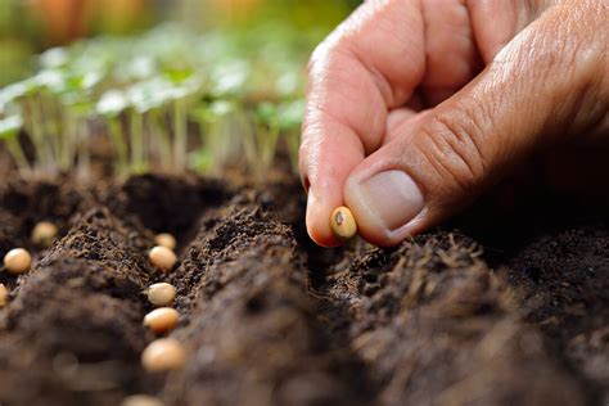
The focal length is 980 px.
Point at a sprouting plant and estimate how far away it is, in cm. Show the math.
Position in the image: (114, 125)
Opposite edges: (109, 90), (123, 174)
Size in pixels = sqrt((123 - 109)**2 + (174 - 90)**2) = 85 px
Actual size ~ 3.2 cm
Distance from the camera = focal length * actual size / size in pixels = 980 * 3.2 / 85 = 36.9 cm
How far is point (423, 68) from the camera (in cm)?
33.7
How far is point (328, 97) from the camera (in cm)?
31.5
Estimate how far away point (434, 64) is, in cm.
33.7
